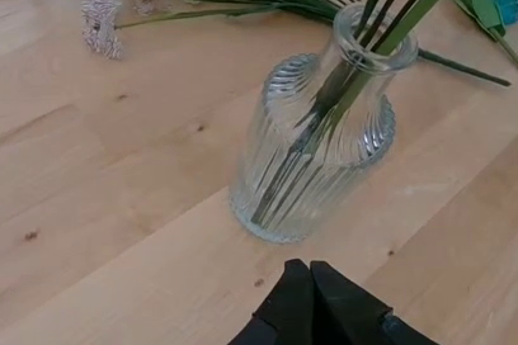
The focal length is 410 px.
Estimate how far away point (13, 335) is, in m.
0.19
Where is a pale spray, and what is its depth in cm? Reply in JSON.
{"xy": [99, 19], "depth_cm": 27.0}
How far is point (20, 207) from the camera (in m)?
0.21
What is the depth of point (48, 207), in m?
0.22
